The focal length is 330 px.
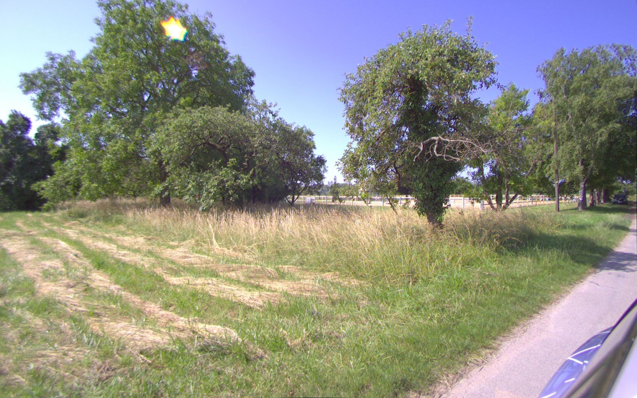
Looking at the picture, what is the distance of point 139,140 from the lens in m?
18.4

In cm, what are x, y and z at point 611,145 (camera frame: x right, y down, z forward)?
(2731, -437, 3024)

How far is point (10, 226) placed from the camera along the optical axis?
644 inches

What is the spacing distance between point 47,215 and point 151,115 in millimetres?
11498

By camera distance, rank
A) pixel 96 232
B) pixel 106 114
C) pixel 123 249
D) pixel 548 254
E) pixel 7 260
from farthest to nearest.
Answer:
pixel 106 114, pixel 96 232, pixel 123 249, pixel 7 260, pixel 548 254

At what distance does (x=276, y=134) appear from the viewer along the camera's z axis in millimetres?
15025

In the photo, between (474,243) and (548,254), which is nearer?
(548,254)

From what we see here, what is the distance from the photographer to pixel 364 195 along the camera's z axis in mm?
19782

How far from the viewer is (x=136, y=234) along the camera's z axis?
13106 mm

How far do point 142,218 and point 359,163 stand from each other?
36.9ft

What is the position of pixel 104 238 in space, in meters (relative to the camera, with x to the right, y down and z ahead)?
(-7.92, 1.59, 12.43)

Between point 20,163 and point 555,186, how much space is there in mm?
47413

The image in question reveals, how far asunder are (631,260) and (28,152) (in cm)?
3423

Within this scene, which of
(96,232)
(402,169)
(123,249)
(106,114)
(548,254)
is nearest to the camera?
(548,254)

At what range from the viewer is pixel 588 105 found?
97.9 ft

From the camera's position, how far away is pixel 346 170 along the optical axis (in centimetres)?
1012

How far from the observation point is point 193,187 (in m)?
14.7

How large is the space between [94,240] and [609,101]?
36.9m

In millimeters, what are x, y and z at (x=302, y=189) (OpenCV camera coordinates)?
(-881, -376, 24514)

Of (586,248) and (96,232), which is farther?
(96,232)

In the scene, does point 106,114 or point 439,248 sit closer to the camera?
point 439,248

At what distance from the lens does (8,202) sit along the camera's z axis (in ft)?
83.0

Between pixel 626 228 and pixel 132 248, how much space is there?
19220mm
